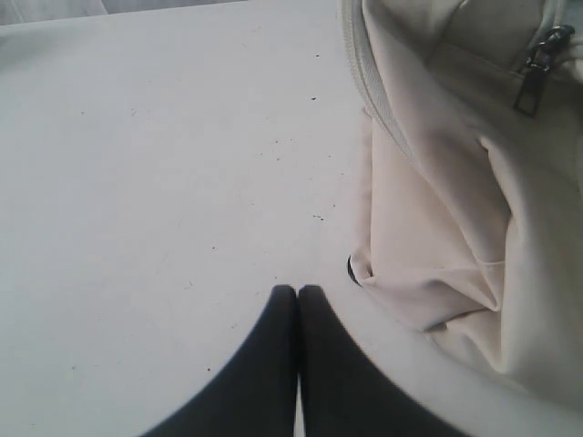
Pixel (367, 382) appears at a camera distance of 3 inches.
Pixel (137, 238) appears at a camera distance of 12 inches.
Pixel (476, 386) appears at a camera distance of 8 inches.
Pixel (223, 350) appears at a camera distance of 9 inches.
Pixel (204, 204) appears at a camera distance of 13 inches.
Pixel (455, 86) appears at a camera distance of 7 inches.
